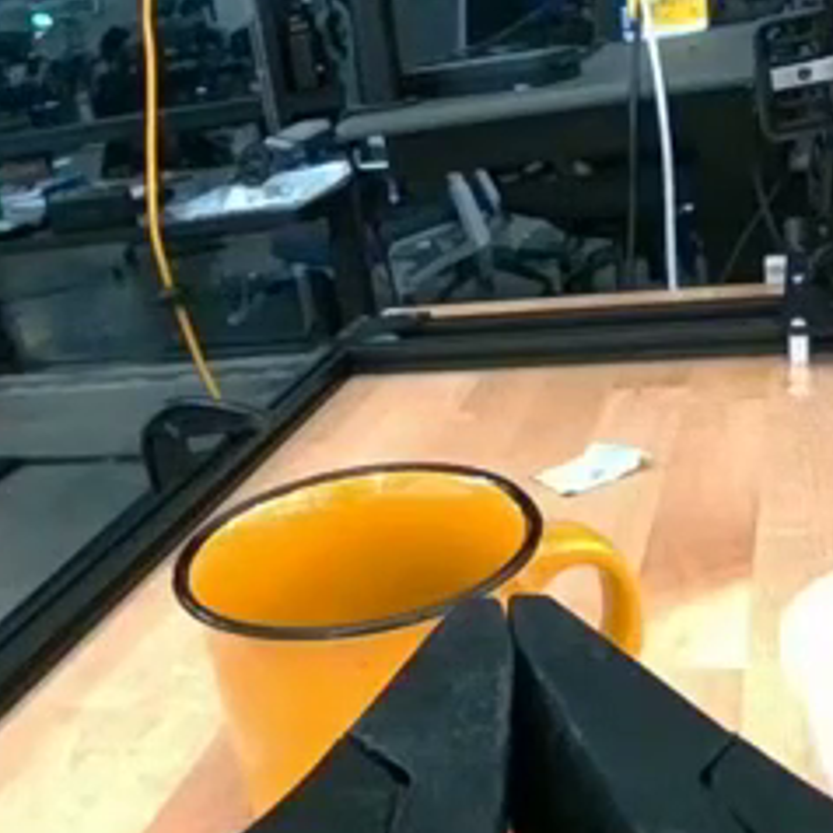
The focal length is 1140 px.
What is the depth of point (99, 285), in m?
3.765
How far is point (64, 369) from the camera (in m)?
3.909
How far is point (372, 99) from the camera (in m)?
1.152
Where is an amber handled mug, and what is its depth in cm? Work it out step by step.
Position in the image: (323, 575)
Opposite edges: (218, 671), (569, 522)
Size in pixels = sqrt((569 - 218)**2 + (671 - 522)**2) = 381 px
Actual size ~ 12.0 cm
Depth = focal length * actual size / size in pixels = 1140 * 12.0 / 381 = 35.9 cm
